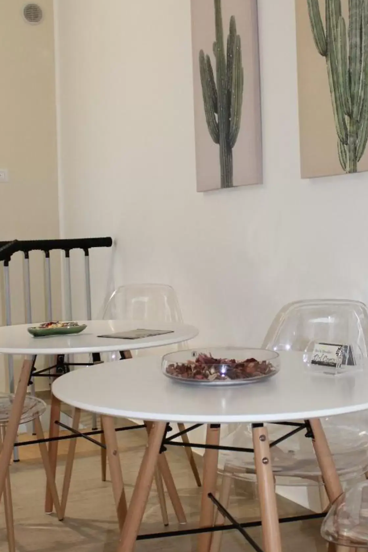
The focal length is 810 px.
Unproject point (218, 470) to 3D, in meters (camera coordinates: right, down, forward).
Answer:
(0.09, 0.51, 2.13)

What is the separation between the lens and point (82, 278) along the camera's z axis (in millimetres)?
5102

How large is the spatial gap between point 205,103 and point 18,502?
71.5 inches

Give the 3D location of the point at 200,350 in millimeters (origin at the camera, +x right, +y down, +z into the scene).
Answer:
(44, 202, 2187)

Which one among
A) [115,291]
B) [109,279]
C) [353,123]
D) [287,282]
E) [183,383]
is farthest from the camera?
[109,279]

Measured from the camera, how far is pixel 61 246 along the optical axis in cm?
439

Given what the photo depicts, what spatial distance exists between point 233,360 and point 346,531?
1.70ft

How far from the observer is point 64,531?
9.52 ft

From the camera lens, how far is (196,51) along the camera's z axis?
3.51m

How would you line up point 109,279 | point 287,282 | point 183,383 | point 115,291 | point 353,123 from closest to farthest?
point 183,383
point 353,123
point 287,282
point 115,291
point 109,279

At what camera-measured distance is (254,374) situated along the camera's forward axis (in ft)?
5.92

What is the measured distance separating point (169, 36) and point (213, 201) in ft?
2.96

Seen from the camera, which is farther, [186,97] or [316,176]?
[186,97]

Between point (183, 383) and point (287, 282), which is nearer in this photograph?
point (183, 383)

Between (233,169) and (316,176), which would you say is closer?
(316,176)

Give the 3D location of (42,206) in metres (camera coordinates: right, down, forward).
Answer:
(-0.94, -0.46, 5.42)

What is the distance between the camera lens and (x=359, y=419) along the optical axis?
2244mm

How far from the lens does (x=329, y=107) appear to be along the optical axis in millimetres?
2617

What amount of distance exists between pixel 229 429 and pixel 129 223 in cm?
217

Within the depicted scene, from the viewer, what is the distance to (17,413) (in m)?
2.60

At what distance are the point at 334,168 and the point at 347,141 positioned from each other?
11 centimetres

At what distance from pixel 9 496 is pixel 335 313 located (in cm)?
123

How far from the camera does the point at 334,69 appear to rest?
258 centimetres
